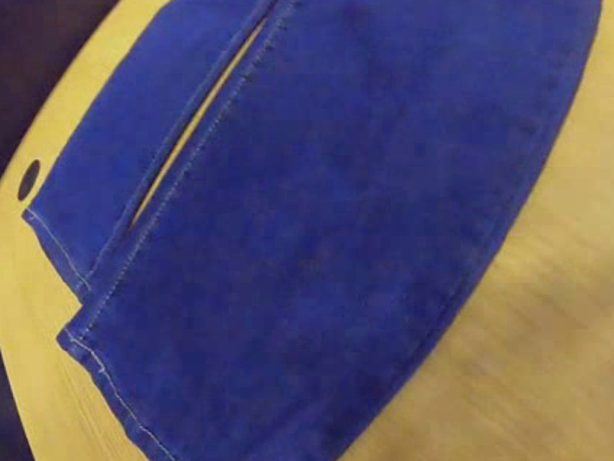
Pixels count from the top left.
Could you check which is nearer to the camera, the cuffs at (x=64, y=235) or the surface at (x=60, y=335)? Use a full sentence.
Weighing the cuffs at (x=64, y=235) against the surface at (x=60, y=335) for camera distance, the nearer is the surface at (x=60, y=335).
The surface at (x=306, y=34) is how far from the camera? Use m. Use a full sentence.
From the viewpoint of this photo, the surface at (x=306, y=34) is 0.256 m away.
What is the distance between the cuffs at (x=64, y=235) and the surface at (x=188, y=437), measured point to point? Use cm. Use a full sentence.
Between the cuffs at (x=64, y=235) and the surface at (x=188, y=437), the distance is 22.3 cm.
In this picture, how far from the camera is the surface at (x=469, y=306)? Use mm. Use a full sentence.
The surface at (x=469, y=306) sits 162 mm from the camera.
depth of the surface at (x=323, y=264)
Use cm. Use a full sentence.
From the lens, the surface at (x=323, y=264) is about 19.5 cm away.
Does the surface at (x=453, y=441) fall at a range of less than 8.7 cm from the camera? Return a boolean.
False
